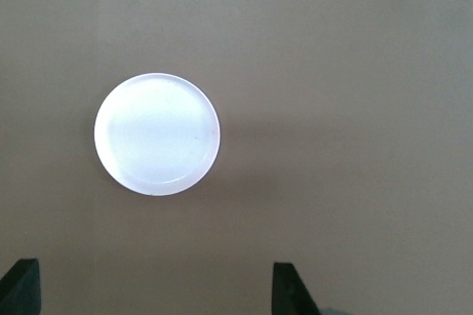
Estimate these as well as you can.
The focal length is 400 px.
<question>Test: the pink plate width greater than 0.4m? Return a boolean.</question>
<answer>False</answer>
